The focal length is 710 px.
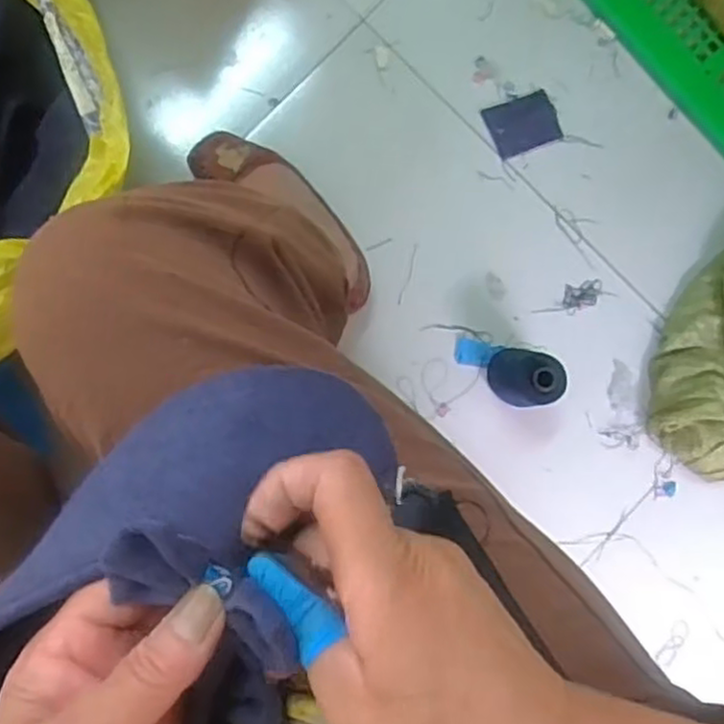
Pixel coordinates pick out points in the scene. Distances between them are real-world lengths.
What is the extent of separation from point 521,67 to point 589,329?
1.025 ft

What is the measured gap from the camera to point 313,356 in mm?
329

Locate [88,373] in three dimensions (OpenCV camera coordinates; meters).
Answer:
(-0.118, 0.005, 0.306)

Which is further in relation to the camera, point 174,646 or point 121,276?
point 121,276

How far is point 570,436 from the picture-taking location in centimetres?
80.9

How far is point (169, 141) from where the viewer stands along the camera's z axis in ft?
2.537

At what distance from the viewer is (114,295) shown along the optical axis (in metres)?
0.298

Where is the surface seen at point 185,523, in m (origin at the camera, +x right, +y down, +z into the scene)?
(-0.061, 0.056, 0.244)

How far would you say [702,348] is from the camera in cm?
79.5

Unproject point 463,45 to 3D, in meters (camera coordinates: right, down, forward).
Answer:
(0.117, -0.365, 0.813)

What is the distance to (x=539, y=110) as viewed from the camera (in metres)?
0.805

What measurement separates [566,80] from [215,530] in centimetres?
74.3

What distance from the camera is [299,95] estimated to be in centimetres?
80.2

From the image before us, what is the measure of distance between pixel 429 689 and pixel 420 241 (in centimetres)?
64.7

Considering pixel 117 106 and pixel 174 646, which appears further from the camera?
pixel 117 106

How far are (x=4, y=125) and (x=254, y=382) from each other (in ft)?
1.685

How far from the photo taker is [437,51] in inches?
31.93

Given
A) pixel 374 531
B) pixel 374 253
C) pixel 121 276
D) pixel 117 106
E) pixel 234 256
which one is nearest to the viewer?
pixel 374 531

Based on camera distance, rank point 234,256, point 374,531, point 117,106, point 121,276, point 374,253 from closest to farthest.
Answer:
1. point 374,531
2. point 121,276
3. point 234,256
4. point 117,106
5. point 374,253

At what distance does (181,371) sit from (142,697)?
0.433 ft

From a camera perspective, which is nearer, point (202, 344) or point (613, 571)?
point (202, 344)

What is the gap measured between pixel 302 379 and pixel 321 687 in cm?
10.5

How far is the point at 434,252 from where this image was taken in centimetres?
80.3
